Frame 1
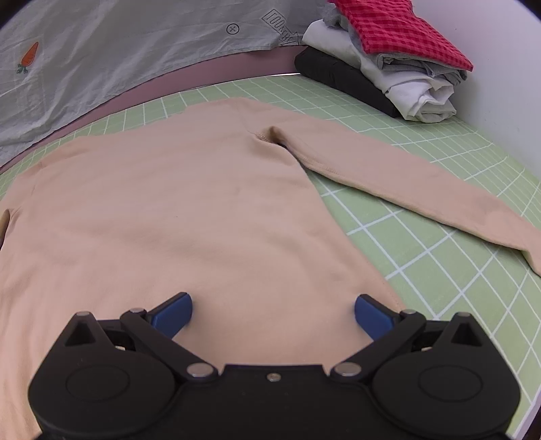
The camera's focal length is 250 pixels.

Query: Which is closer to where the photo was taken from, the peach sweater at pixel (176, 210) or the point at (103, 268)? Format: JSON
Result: {"estimate": "point at (103, 268)"}
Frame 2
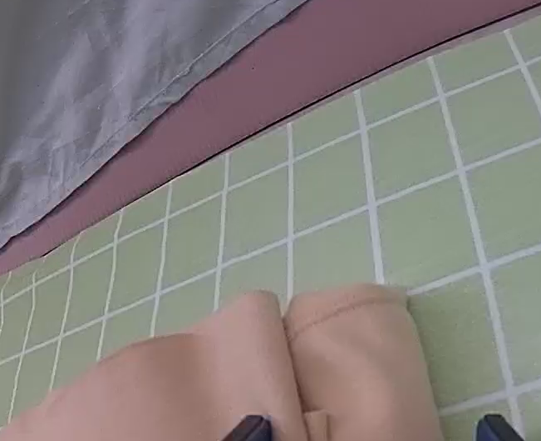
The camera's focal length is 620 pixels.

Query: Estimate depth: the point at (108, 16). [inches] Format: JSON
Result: {"estimate_in": 11.9}
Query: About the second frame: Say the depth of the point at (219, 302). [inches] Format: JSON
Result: {"estimate_in": 10.3}
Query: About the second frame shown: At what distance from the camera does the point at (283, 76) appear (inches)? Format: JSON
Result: {"estimate_in": 12.1}
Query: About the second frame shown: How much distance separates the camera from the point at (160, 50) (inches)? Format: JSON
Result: {"estimate_in": 12.2}
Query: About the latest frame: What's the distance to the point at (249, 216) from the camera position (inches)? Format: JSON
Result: {"estimate_in": 11.2}
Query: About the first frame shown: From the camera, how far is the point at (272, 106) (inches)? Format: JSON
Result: {"estimate_in": 13.0}
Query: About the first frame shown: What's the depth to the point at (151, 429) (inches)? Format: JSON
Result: {"estimate_in": 1.3}
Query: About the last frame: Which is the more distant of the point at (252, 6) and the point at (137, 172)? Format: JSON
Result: {"estimate": "point at (137, 172)"}
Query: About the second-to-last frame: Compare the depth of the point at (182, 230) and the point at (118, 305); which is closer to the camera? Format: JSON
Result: {"estimate": "point at (118, 305)"}
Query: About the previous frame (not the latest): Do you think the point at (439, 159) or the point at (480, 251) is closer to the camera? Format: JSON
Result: {"estimate": "point at (480, 251)"}
